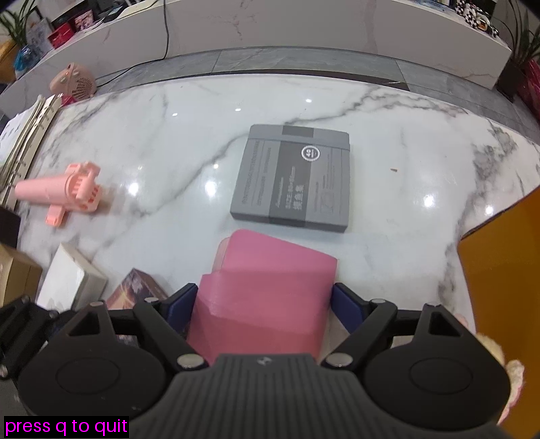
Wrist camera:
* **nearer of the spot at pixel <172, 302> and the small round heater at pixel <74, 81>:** the spot at pixel <172, 302>
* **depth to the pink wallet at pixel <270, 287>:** 12.8 cm
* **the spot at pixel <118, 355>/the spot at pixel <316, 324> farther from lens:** the spot at pixel <316, 324>
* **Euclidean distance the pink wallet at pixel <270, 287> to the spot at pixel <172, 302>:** 5.1 cm
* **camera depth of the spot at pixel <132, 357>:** 5.4 cm
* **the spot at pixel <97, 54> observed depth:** 88.1 cm
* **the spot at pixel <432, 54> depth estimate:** 75.9 cm
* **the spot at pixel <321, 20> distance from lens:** 75.9 cm
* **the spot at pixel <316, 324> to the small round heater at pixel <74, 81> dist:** 145.6 cm
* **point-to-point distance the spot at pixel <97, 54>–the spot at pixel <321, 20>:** 111.9 cm
